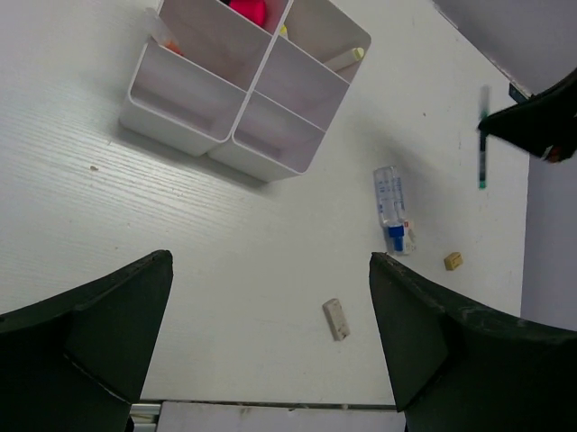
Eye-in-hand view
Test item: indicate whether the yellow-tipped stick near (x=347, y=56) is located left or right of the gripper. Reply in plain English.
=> In the photo, the yellow-tipped stick near (x=347, y=56) is found to the right of the gripper.
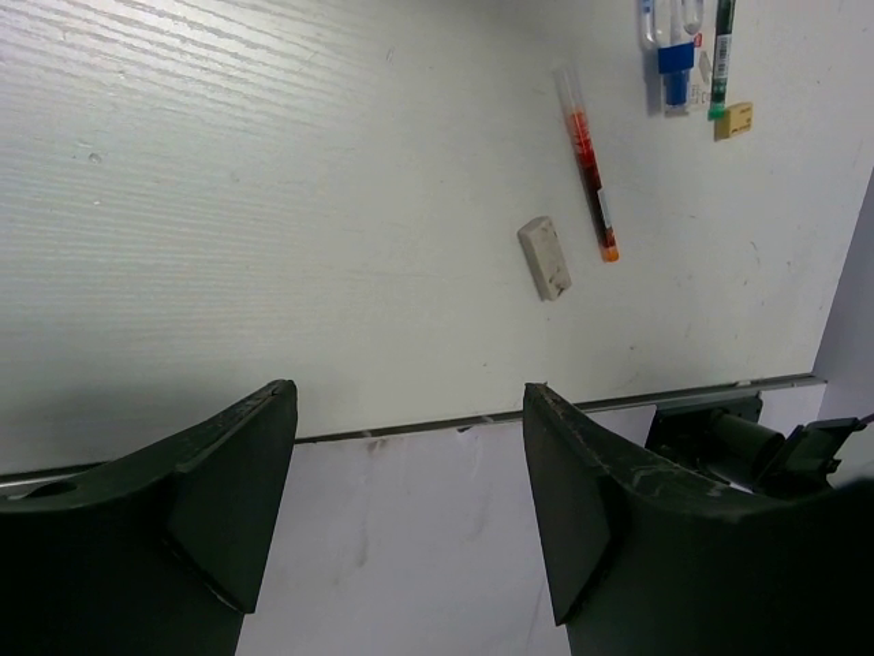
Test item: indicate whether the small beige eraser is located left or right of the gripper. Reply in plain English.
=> In the photo, the small beige eraser is found to the right of the gripper.
